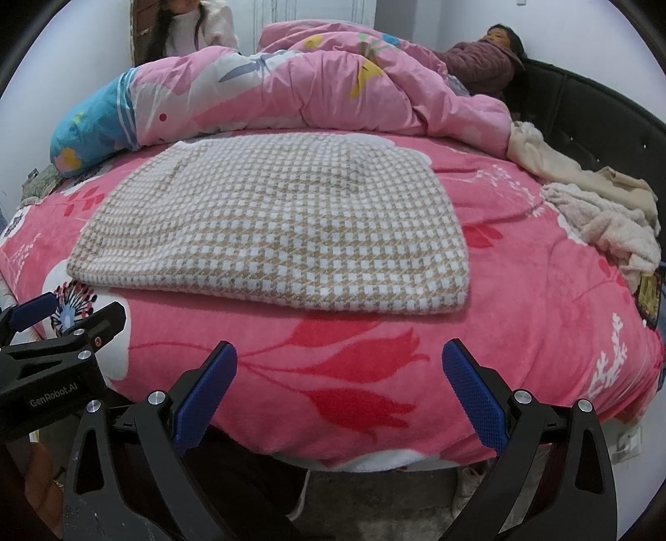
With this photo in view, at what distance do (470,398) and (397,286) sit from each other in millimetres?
133

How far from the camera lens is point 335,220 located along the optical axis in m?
0.23

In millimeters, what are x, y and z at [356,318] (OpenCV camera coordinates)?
(13, 36, 208)

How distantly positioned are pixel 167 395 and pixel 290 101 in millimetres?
579

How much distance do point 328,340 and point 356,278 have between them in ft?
0.18

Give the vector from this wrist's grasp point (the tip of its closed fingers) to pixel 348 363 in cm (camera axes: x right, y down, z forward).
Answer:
(0.5, 3.0, 5.6)

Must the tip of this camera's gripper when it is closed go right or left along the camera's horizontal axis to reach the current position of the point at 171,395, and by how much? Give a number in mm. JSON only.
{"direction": "left", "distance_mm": 55}

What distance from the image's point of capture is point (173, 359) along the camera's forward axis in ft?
0.58

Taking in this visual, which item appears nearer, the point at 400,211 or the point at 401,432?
the point at 401,432

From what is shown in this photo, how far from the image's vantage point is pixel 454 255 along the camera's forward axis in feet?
0.70

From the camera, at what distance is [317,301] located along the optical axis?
201 millimetres

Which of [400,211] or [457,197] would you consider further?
[457,197]

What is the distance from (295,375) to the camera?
0.18 m

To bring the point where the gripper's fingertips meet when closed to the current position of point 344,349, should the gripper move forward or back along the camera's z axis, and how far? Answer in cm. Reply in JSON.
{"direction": "forward", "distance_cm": 6.2}

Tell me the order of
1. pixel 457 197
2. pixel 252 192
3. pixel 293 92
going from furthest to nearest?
1. pixel 293 92
2. pixel 457 197
3. pixel 252 192

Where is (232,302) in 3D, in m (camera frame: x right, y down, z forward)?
(-0.095, 0.025, 0.211)

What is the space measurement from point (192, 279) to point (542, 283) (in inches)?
14.23

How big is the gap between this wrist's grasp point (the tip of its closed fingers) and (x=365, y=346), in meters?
0.07

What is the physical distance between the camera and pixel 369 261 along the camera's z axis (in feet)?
0.72

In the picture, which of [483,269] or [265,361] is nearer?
[265,361]

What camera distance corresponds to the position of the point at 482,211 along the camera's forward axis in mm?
320

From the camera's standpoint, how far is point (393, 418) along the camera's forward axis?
0.17 meters

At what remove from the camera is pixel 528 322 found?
0.643ft

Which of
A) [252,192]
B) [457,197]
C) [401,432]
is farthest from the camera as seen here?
[457,197]

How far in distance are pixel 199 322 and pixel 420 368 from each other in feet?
0.61

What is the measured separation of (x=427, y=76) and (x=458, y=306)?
21.42 inches

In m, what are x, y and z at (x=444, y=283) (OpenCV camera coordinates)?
(0.086, 0.007, 0.201)
